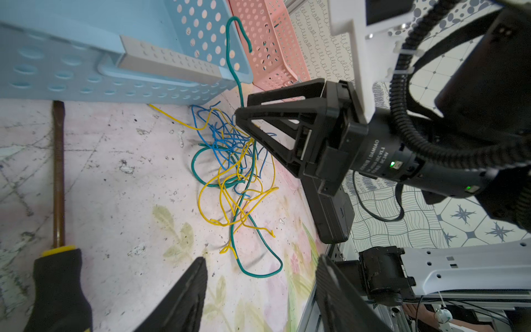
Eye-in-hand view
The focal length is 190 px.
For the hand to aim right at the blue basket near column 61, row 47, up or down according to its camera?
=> Up from the camera's view.
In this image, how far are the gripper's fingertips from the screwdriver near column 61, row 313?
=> The gap is 0.104 m.
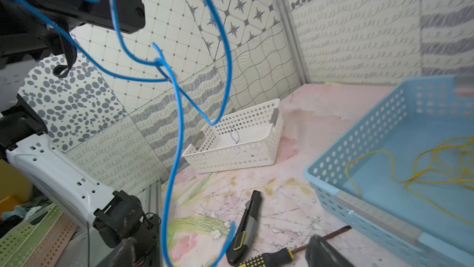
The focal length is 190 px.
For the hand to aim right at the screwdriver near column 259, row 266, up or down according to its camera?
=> Down from the camera's view.
